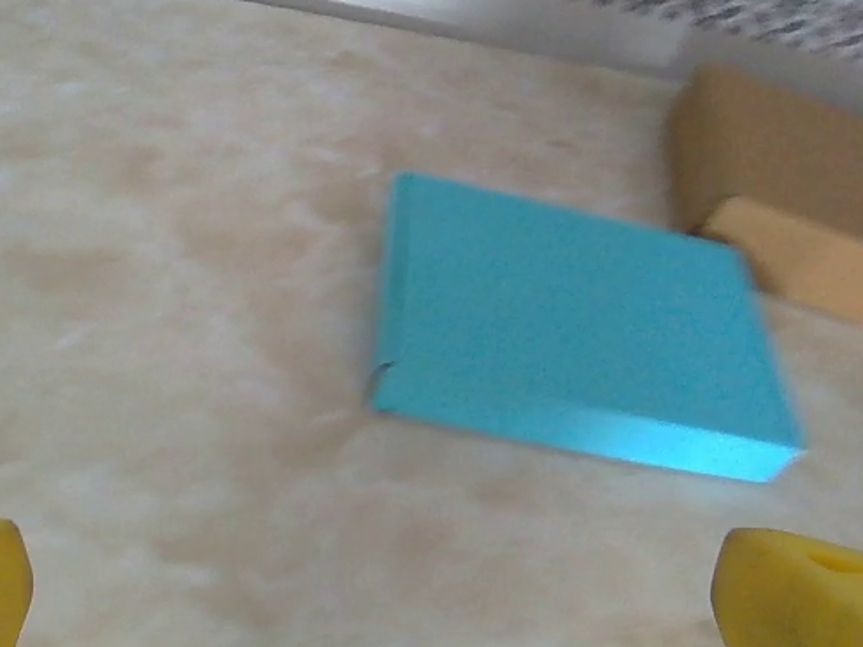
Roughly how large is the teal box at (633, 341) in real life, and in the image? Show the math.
Physical span ≈ 19.8 cm
Edge pixels: (381, 289), (777, 372)
Apparent span = √((777 − 381)² + (372 − 289)²) = 405 px
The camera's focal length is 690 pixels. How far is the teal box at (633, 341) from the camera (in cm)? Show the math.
Distance from the camera = focal length × physical span / apparent span = 690 × 19.8 / 405 = 33.7 cm
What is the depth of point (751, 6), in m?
0.547
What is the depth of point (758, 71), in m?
0.591
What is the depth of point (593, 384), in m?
0.304
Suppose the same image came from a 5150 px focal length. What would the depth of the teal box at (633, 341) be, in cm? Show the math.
Distance from the camera = focal length × physical span / apparent span = 5150 × 19.8 / 405 = 251.8 cm
